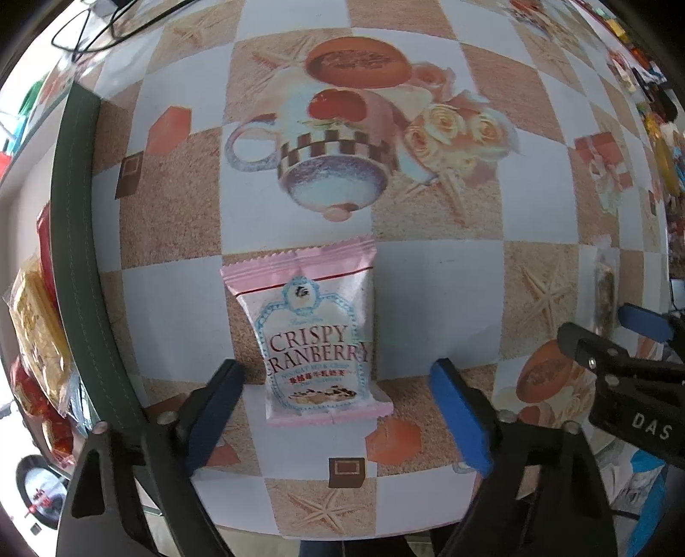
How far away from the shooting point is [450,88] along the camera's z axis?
0.098 meters

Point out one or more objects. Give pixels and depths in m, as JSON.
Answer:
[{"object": "pink cranberry packet", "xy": [314, 338], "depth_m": 0.099}]

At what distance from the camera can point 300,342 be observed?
0.099 m

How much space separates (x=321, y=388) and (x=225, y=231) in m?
0.080

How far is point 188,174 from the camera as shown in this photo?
105mm

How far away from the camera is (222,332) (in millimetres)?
115

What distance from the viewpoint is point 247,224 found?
108 mm

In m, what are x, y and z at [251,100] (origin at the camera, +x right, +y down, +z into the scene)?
(-0.042, -0.094, 0.100)

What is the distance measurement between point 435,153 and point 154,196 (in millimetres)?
140

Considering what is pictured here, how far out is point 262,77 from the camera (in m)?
0.097

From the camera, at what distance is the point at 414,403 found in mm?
120

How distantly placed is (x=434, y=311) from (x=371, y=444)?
0.252 feet

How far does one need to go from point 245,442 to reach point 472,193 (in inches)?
6.83

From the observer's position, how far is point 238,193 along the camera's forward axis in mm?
106

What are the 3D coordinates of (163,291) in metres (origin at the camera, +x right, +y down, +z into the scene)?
(-0.087, 0.000, 0.112)
